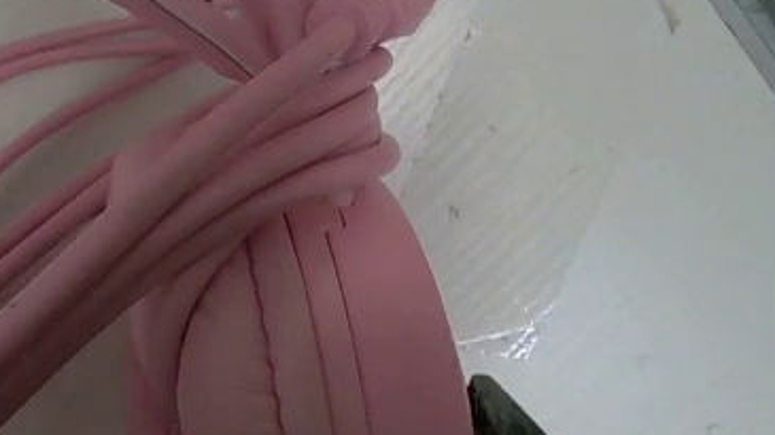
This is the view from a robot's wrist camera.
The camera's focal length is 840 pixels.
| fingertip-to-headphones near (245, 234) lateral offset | 1.4 cm left. |
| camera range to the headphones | 9.9 cm. |
